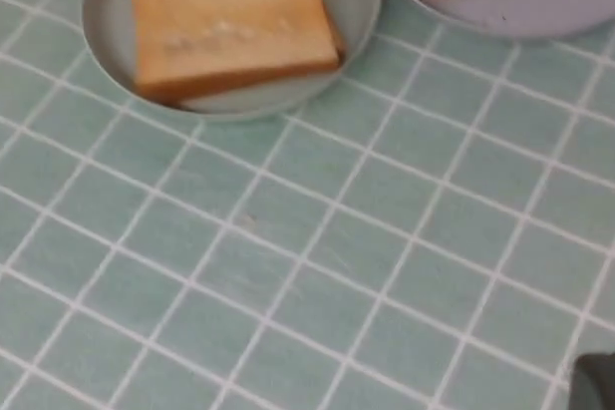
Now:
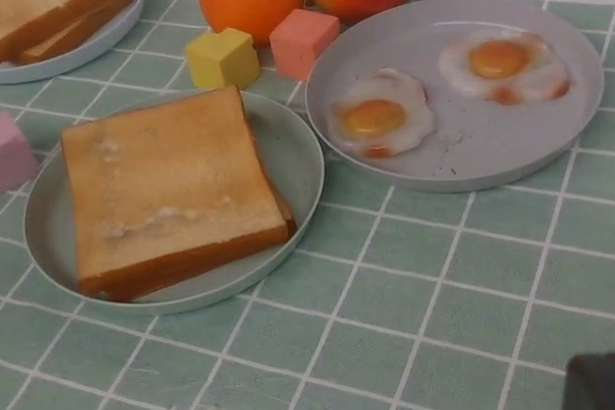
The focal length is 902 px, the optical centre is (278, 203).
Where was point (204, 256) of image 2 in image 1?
[255, 75]
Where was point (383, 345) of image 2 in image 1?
[409, 184]
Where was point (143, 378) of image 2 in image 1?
[187, 180]
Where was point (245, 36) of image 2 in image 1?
out of view
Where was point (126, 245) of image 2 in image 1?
[182, 54]
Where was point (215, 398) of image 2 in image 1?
[252, 210]
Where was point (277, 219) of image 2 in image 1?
[330, 51]
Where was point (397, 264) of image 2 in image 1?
[434, 107]
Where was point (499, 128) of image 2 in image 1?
out of view
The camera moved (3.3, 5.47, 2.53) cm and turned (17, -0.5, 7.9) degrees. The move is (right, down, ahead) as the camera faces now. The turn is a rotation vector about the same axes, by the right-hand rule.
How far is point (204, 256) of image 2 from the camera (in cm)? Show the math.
Same point in image 1: (255, 75)
Lens distortion: small
Without the rotation = (255, 75) rotated by (-17, 0.5, -7.9) degrees = (264, 348)
Disparity in y = 348 − 256 = 92 px
Pixels from centre = 348 − 203 = 145 px
Depth = (focal length × move down − pixels from centre × move ahead) ÷ disparity = (902 × 5.47 − 145 × 2.53) ÷ 92 = (4933.94 − 366.85) ÷ 92 = 4567.09 ÷ 92 = 49.6 cm
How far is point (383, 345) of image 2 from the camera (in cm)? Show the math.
Same point in image 1: (409, 184)
Lens distortion: small
Without the rotation = (409, 184) rotated by (-17, 0.5, -7.9) degrees = (437, 438)
Disparity in y = 438 − 345 = 93 px
Pixels from centre = 438 − 203 = 235 px
Depth = (focal length × move down − pixels from centre × move ahead) ÷ disparity = (902 × 5.47 − 235 × 2.53) ÷ 93 = (4933.94 − 594.55) ÷ 93 = 4339.39 ÷ 93 = 46.7 cm
